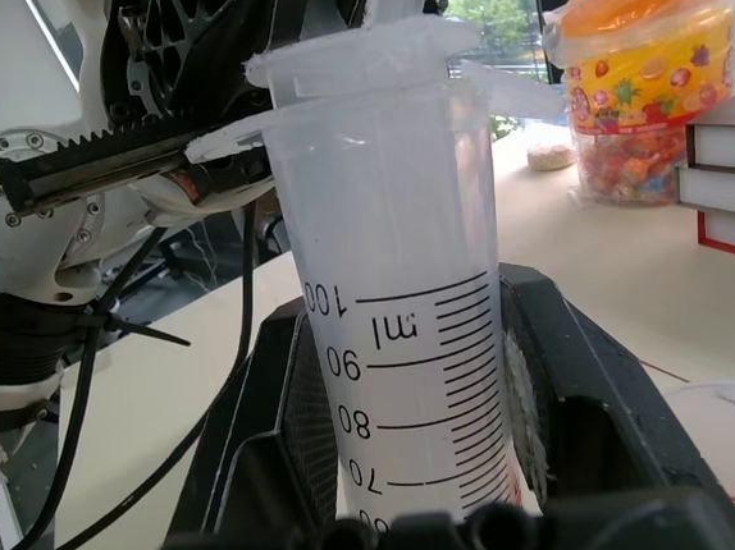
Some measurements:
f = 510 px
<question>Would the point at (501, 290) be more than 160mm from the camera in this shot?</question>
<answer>No.</answer>
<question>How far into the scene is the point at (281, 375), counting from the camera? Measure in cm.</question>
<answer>Roughly 6.9cm.</answer>
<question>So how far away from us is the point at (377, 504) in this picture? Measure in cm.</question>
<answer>Roughly 8.3cm.</answer>
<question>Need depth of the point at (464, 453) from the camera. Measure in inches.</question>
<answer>Roughly 3.1in.</answer>
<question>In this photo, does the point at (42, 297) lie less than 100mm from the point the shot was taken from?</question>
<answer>No.</answer>
